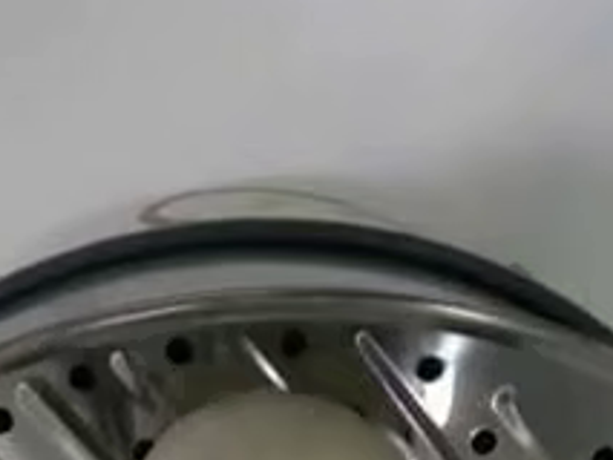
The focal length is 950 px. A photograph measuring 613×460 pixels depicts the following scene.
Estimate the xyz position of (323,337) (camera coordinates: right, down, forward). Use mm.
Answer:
(4, 27, 234)

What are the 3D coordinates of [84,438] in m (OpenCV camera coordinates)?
(-0.055, 0.052, 0.228)

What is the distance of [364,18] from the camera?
36.7 cm

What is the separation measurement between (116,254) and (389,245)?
6.1 cm

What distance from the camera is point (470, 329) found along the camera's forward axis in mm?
184

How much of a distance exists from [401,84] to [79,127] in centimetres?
12.5

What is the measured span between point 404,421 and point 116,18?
0.20 metres

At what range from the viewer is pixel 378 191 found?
0.38 metres

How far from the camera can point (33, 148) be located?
0.35 metres

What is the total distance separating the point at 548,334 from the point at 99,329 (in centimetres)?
8.5

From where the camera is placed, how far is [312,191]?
37.5 cm

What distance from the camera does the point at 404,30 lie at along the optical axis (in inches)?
14.60

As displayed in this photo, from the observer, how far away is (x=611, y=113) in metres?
0.39

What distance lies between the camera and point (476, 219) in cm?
38.6

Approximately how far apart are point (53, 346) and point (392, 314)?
66 mm

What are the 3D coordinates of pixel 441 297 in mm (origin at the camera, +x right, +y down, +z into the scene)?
(26, 13, 183)

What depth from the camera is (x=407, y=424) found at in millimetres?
240
